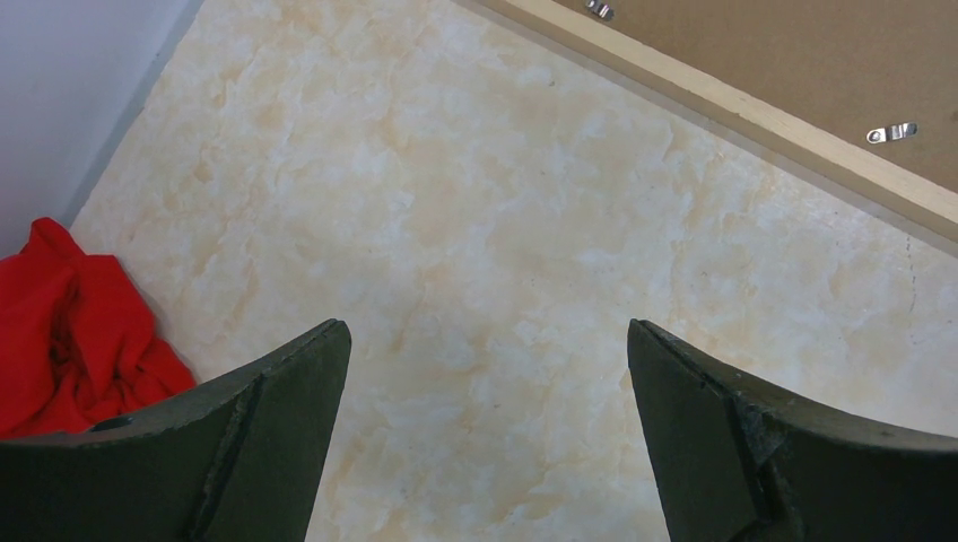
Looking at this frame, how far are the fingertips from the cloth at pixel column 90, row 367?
34.4 centimetres
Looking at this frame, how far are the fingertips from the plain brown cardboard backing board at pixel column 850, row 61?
30.9 centimetres
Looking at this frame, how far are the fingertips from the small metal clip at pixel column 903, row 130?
30.5 centimetres
